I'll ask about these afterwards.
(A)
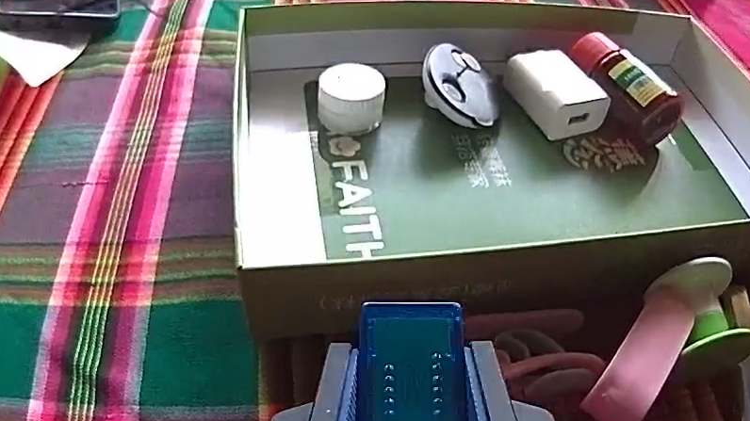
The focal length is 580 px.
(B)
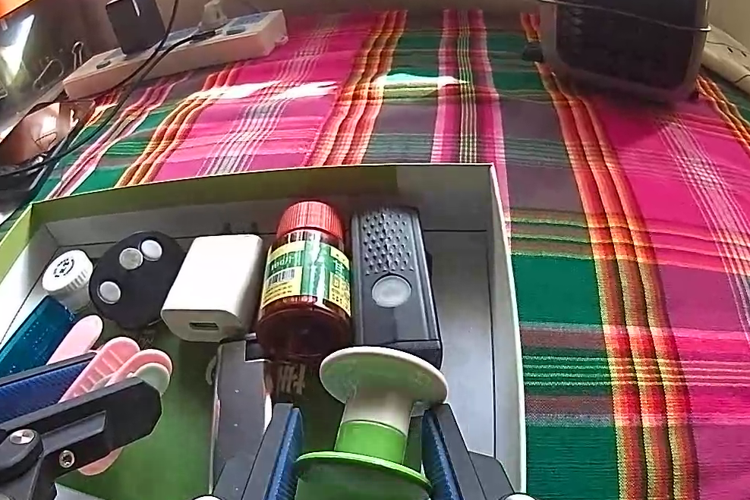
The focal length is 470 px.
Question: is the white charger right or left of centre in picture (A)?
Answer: right

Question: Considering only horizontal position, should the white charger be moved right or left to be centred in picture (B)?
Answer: right

